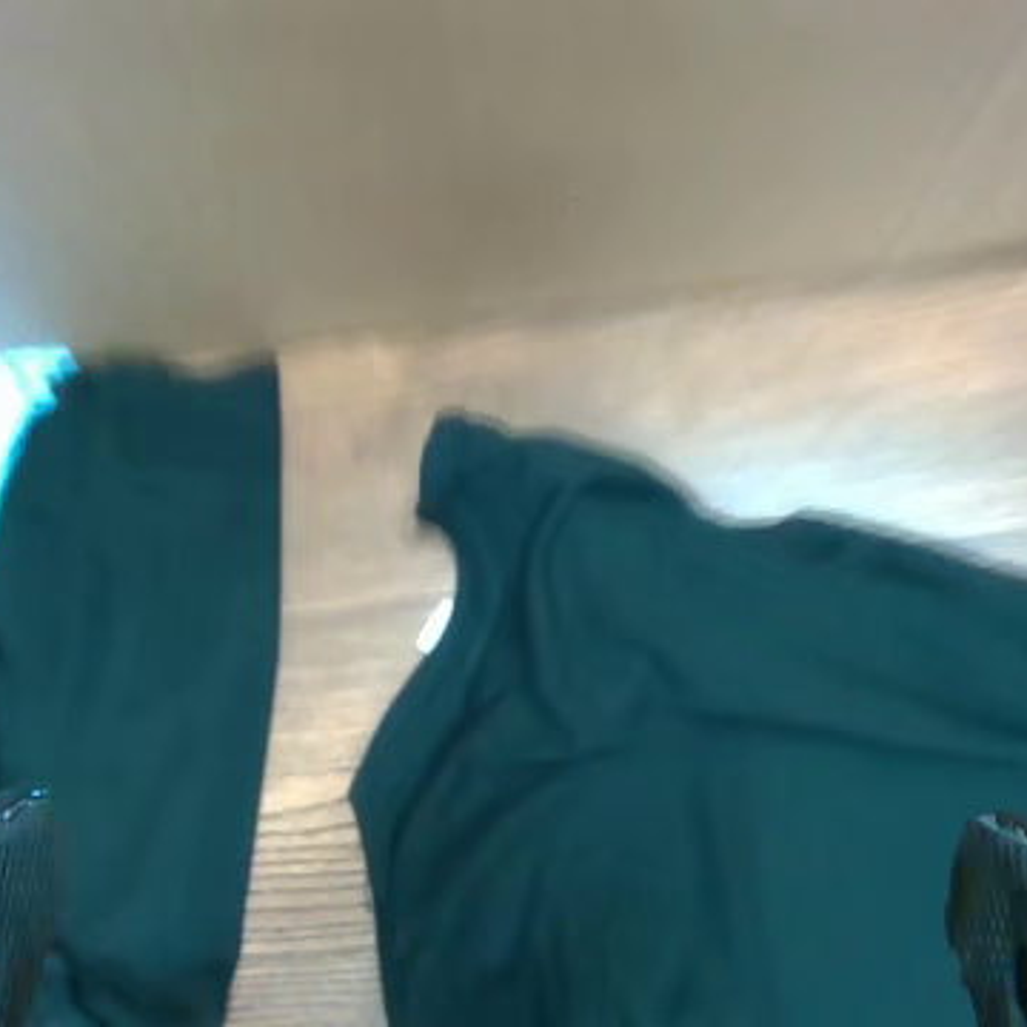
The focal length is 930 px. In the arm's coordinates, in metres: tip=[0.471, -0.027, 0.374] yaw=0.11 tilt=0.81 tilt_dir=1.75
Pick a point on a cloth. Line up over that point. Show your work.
Cloth: at (717, 714)
Going straight down, the gripper lands at: (568, 851)
Gap right in the image ~ 0.076 m
Gap up in the image ~ 0.065 m
Image right, in the arm's axes = (cos(yaw), sin(yaw)) = (cos(0.11), sin(0.11)) = (0.994, 0.110)
Image up, in the arm's axes = (-sin(yaw), cos(yaw)) = (-0.110, 0.994)
Move = gap right * image right + gap up * image up = 0.076 * (0.994, 0.110) + 0.065 * (-0.110, 0.994) = (0.068, 0.073) m
Target = tip + move = (0.471, -0.027) + (0.068, 0.073) = (0.539, 0.046) m
Distance to move = sqrt(0.068**2 + 0.073**2) = 0.100 m
Lined up to begin with (within 0.02 m)? 0.100 >= 0.02, so no
